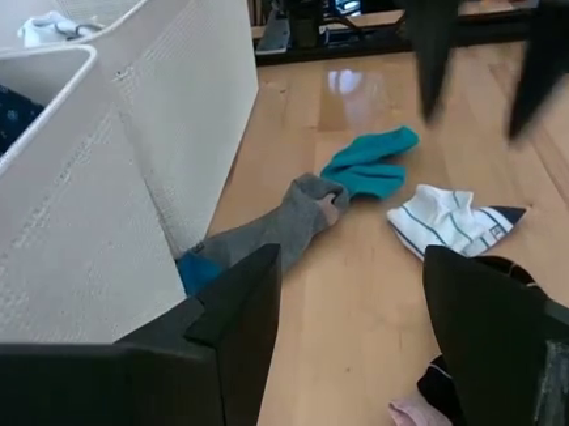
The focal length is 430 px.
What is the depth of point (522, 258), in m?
0.382
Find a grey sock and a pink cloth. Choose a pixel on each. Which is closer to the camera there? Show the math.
Grey sock: pixel (314, 204), depth: about 40.8 cm
Pink cloth: pixel (415, 407), depth: about 27.7 cm
Compare the depths: 27.7 < 40.8
Answer: pink cloth
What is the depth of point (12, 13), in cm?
49.3
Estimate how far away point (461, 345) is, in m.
0.083
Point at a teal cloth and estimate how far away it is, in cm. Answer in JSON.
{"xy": [369, 177], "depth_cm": 45.8}
